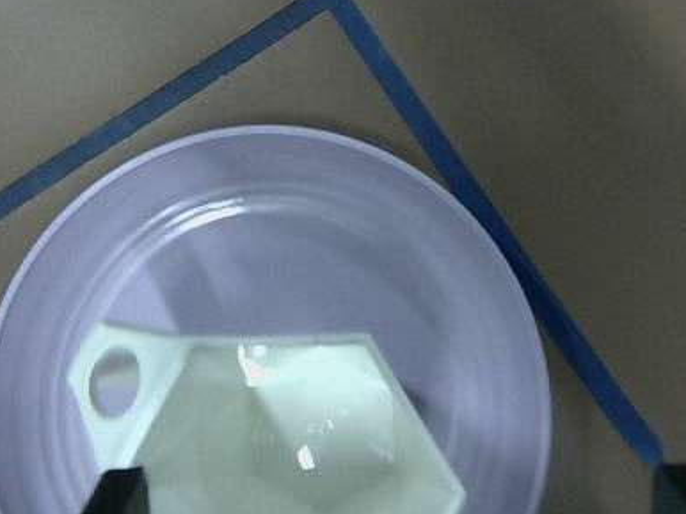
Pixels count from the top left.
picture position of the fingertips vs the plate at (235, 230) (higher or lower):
lower
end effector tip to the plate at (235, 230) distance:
16 cm
